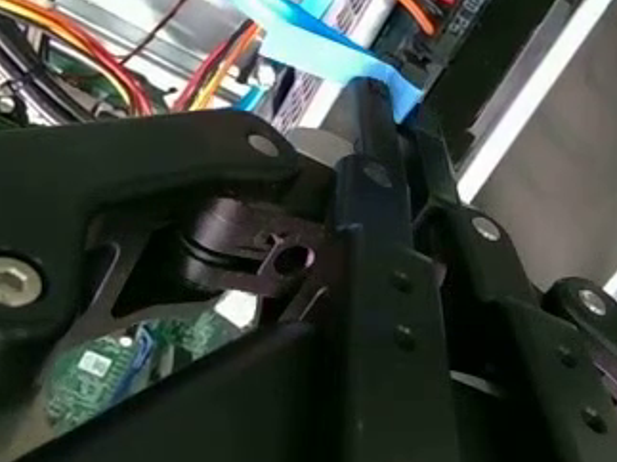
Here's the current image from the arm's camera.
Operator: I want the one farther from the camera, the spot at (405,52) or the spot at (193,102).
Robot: the spot at (193,102)
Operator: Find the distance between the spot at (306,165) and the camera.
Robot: 118 mm
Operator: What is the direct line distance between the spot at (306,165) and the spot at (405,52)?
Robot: 57 mm
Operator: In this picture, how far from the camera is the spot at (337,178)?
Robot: 118 mm
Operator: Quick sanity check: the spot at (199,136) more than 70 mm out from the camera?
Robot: yes
